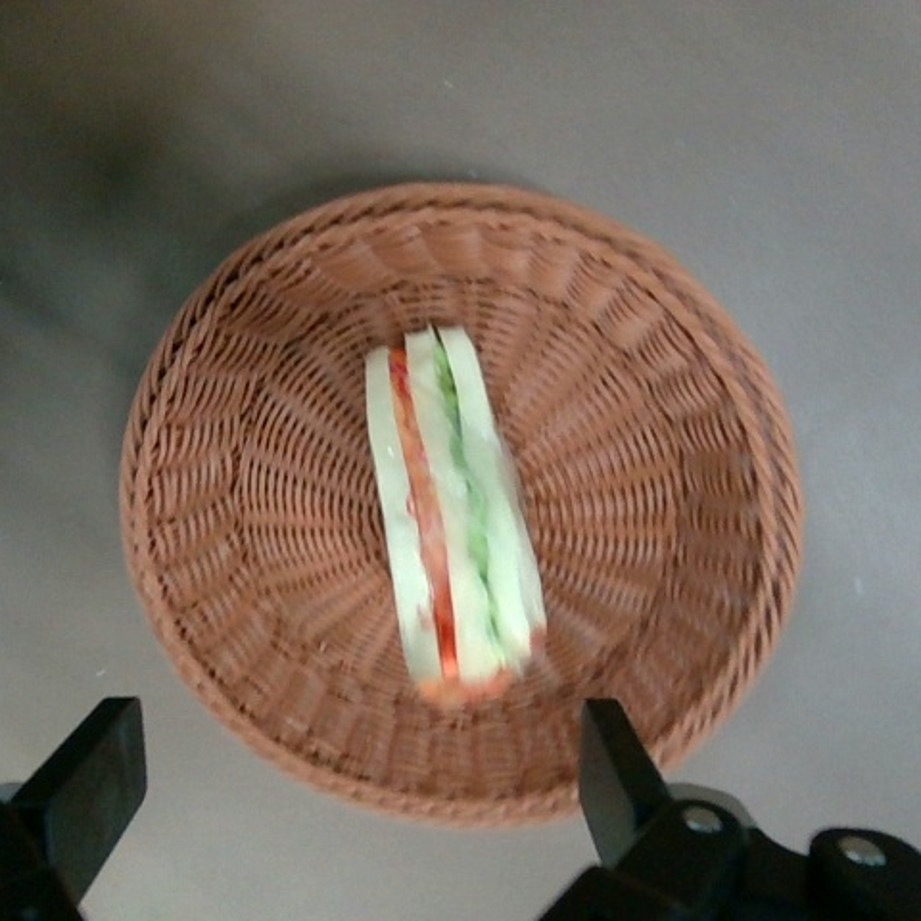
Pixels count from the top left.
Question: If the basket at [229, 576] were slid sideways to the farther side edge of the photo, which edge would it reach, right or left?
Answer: Right.

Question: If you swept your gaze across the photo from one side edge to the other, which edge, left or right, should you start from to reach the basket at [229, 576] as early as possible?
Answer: Left.

